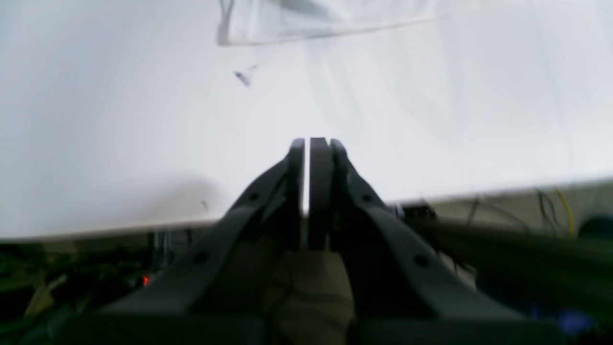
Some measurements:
[request] i need the depth for point <100, 178>
I need it in inches. Reply in plain English.
[reply] It's about 7.7 inches away.
[request] Please tell me the depth of point <233, 173> as seen from the camera. I need it in inches. Reply in plain English.
[reply] That's 7.4 inches.
[request] Say the depth of point <58, 135>. I need it in inches. Reply in plain English.
[reply] It's 8.0 inches away.
[request] Can you estimate how far point <167, 76> is from point <58, 135> in inches? Reply in plain English.
[reply] Roughly 3.9 inches in a straight line.
[request] From where this photo was taken, how far away is point <269, 89> in inches? Reply in plain English.
[reply] Roughly 7.6 inches from the viewpoint.
[request] What's the spatial distance between point <269, 89> and point <228, 185> in inches? Reply in plain English.
[reply] The distance is about 3.0 inches.
[request] Give the depth of point <474, 177> relative to the camera. I need it in inches. Reply in plain English.
[reply] Around 7.0 inches.
